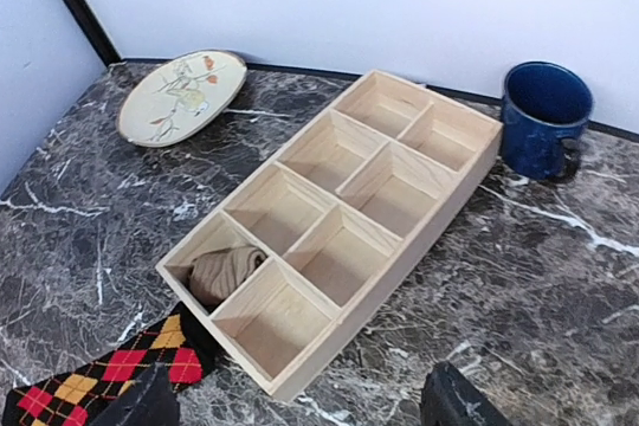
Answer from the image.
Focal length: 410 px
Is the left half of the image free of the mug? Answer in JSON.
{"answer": "yes"}

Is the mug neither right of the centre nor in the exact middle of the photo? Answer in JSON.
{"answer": "no"}

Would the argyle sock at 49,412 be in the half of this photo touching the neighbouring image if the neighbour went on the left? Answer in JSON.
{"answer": "yes"}

